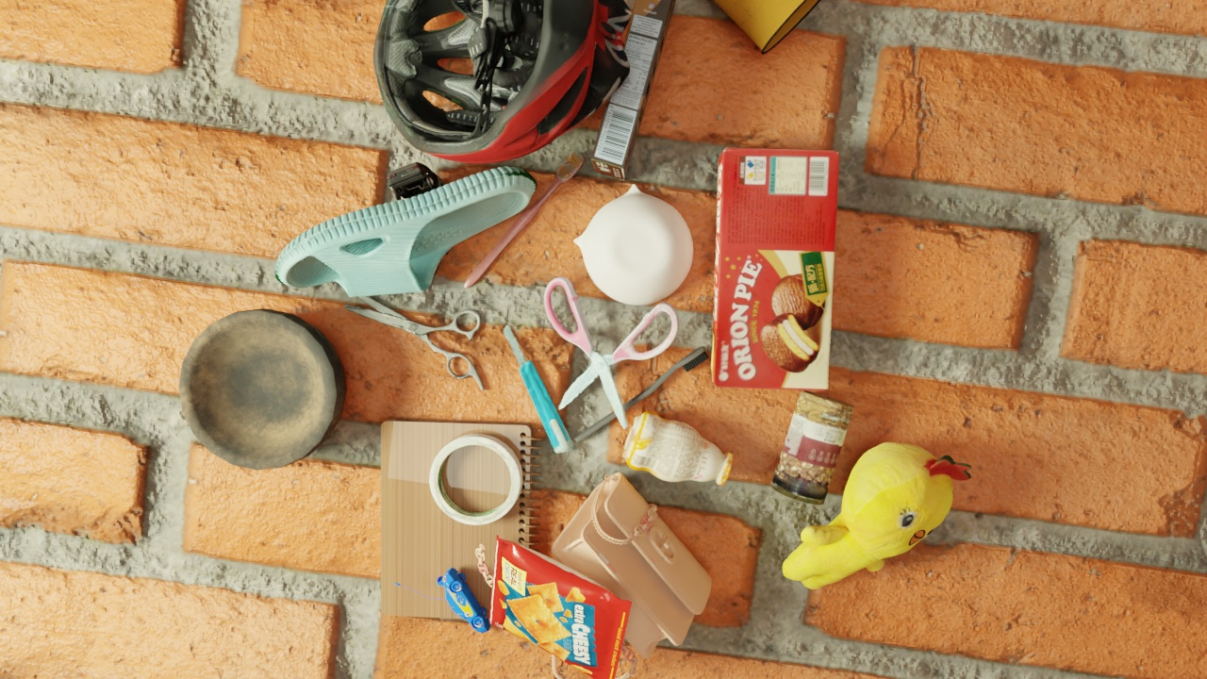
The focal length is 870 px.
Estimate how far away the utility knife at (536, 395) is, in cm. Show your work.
Edges: (505, 325), (566, 452)
Actual span parallel to the image plane ≈ 14.8 cm
Apparent span = √((566 - 505)² + (452 - 325)²) = 141 px
Distance = focal length · actual span / apparent span = 870 · 14.8 / 141 = 91.3 cm
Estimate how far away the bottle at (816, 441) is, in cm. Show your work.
Edges: (827, 398), (796, 499)
Actual span parallel to the image plane ≈ 10.8 cm
Apparent span = √((827 - 796)² + (499 - 398)²) = 106 px
Distance = focal length · actual span / apparent span = 870 · 10.8 / 106 = 88.6 cm
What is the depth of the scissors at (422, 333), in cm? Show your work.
Edges: (351, 305), (484, 389)
Actual span parallel to the image plane ≈ 16.6 cm
Apparent span = √((484 - 351)² + (389 - 305)²) = 157 px
Distance = focal length · actual span / apparent span = 870 · 16.6 / 157 = 92.0 cm
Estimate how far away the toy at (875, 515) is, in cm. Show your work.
Edges: (923, 448), (812, 589)
Actual span parallel to the image plane ≈ 18.0 cm
Apparent span = √((923 - 812)² + (589 - 448)²) = 179 px
Distance = focal length · actual span / apparent span = 870 · 18.0 / 179 = 87.5 cm
